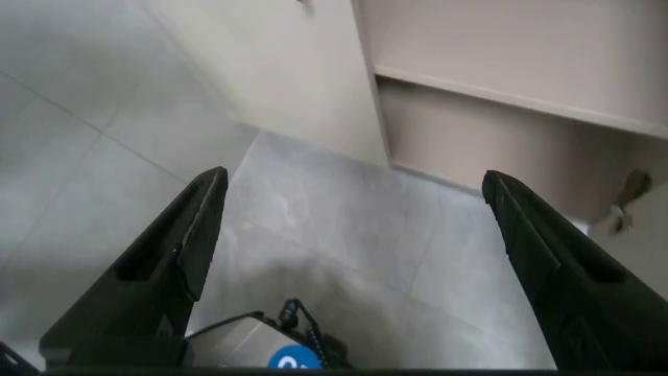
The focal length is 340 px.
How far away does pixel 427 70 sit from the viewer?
47.8cm

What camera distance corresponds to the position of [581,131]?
65.4cm

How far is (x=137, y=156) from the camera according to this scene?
2.195 ft

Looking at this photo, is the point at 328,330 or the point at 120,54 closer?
the point at 120,54

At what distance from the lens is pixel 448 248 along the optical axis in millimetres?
756

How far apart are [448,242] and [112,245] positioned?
0.712m

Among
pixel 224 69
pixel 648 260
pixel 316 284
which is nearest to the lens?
pixel 648 260

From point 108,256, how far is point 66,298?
9.9 cm

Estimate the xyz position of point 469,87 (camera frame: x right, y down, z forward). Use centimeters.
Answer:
(18.1, -13.4, 45.4)

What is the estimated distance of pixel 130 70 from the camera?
1.923 ft

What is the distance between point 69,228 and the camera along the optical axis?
608 millimetres

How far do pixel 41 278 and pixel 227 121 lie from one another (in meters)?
0.478

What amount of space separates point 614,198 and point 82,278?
3.290ft

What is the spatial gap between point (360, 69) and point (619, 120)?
0.306 m

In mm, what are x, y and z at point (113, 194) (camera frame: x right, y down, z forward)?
(-428, 14, 656)

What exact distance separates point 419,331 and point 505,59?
0.550 meters

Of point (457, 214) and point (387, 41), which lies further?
point (457, 214)

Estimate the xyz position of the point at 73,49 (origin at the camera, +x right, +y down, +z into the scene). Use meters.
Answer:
(-0.389, -0.206, 0.504)

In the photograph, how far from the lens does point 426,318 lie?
0.725 m

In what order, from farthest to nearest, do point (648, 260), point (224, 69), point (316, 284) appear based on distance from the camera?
point (316, 284), point (224, 69), point (648, 260)

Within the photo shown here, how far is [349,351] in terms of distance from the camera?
0.748m

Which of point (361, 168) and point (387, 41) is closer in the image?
point (387, 41)

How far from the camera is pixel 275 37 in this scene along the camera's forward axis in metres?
0.427
